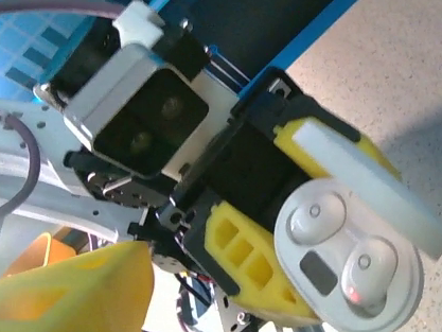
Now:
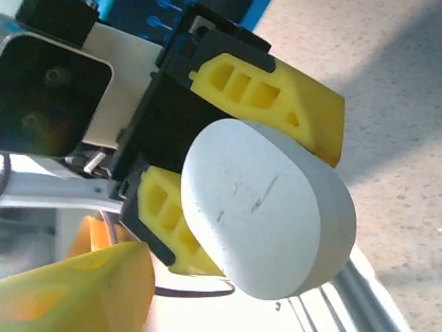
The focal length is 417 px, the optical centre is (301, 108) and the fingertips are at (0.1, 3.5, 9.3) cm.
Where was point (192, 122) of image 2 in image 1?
[256, 170]
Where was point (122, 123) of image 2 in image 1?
[189, 158]
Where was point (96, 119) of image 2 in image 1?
[180, 150]
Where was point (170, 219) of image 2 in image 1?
[237, 254]
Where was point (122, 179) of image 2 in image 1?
[185, 209]
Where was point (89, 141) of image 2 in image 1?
[164, 169]
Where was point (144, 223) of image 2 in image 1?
[209, 252]
